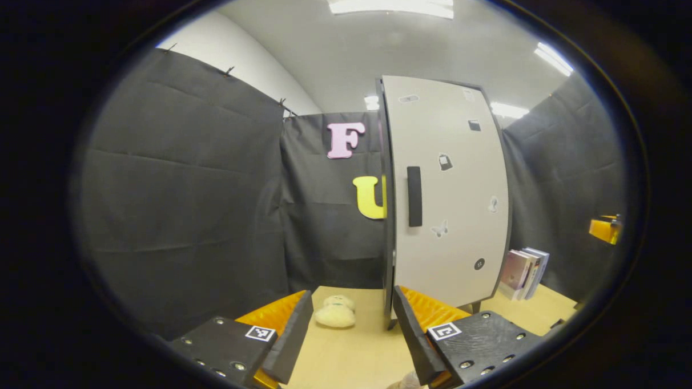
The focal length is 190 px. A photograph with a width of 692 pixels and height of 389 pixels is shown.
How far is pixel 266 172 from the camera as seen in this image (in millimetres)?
1099

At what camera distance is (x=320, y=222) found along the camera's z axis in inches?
44.17

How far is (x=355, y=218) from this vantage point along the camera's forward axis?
1.121 m

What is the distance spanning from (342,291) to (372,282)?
25.7 cm

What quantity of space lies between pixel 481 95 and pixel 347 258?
116.3 cm

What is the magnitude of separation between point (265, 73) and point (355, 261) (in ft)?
7.366

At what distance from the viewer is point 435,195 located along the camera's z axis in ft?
1.306

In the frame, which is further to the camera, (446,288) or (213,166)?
(213,166)

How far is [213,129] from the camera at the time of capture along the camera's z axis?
2.272 ft

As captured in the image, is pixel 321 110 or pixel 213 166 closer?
pixel 213 166

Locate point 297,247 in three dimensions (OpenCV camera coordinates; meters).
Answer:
(-0.314, 0.390, 1.097)

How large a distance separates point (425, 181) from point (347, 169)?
892 mm

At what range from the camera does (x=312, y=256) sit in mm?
1083

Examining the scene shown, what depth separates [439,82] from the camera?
0.423 m

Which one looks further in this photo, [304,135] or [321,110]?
[321,110]

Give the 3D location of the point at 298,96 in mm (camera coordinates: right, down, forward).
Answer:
(-694, -1649, 2264)

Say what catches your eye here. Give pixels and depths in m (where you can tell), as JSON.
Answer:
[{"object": "table", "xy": [347, 352]}, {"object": "cream plush toy", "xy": [336, 313], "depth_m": 0.530}]

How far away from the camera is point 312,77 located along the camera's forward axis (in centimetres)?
220.2
